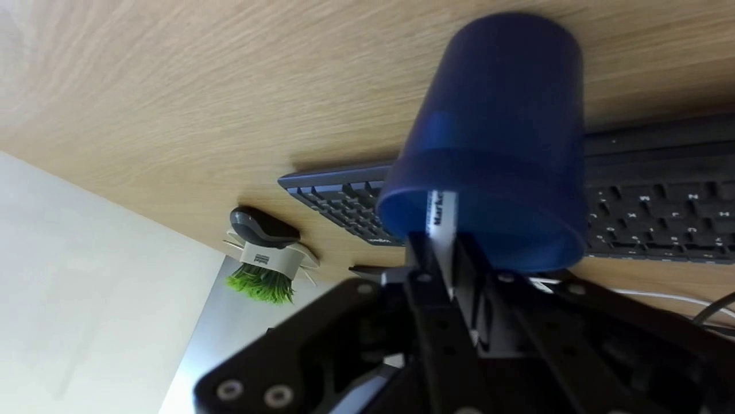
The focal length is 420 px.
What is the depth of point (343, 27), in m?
0.20
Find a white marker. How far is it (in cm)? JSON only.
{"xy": [448, 234], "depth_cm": 15.8}
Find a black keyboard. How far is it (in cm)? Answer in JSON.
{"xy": [659, 186], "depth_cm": 20.7}
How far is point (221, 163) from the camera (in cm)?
42.7
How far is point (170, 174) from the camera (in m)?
0.51
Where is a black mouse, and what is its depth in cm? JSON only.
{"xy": [259, 227], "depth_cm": 54.1}
